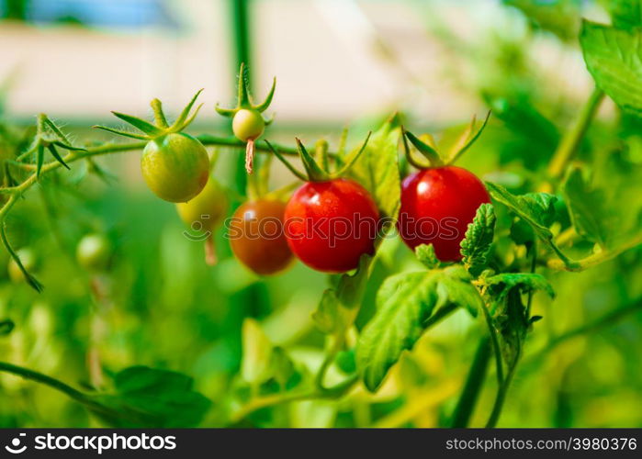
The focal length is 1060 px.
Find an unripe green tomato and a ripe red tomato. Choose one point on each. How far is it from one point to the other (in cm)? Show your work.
Unripe green tomato: at (175, 167), depth ≈ 27.8 cm
Ripe red tomato: at (439, 208), depth ≈ 29.4 cm
Gap across the image ≈ 7.2 cm
Depth gap = 29.4 − 27.8 = 1.6 cm
Distance = √(gap across the image² + depth gap²) = √(7.2² + 1.6²) = 7.4 cm
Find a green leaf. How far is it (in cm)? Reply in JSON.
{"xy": [408, 316], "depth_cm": 27.5}
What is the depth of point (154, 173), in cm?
28.0
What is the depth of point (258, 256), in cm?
33.6
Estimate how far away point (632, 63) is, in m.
0.31
